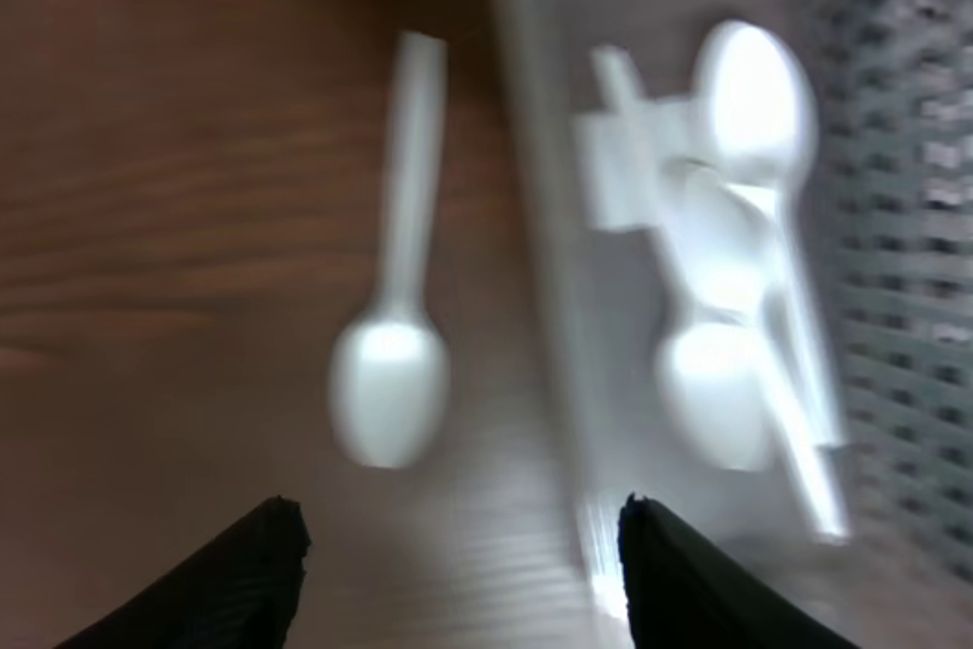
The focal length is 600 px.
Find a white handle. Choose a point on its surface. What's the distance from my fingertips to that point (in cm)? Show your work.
Where the fingertips would meet: pixel (449, 531), depth ≈ 9.5 cm
White handle: pixel (420, 79), depth ≈ 22.6 cm
Forward = object depth − fingertip depth = 22.6 − 9.5 = 13.1 cm
Right of the fingertips ≈ -1.2 cm
Down from the fingertips ≈ -12.5 cm
Straight-line distance = √(forward² + right² + down²) = √(13.1² + (-1.2)² + (-12.5)²) = 18.1 cm
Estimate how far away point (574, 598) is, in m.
0.260
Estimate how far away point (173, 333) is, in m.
0.246
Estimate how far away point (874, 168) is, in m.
0.196
